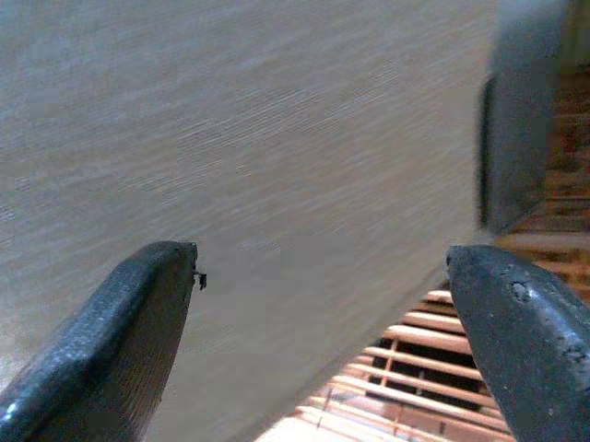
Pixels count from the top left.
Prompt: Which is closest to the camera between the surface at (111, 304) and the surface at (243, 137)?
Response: the surface at (111, 304)

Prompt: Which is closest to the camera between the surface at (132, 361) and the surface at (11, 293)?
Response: the surface at (132, 361)

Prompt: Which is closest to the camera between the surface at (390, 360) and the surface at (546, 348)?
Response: the surface at (546, 348)

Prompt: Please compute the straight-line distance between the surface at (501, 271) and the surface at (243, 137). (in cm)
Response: approximately 9.8 cm

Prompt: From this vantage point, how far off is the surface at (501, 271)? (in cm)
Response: approximately 7.6 cm

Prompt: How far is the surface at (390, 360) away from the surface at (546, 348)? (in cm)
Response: approximately 68.5 cm

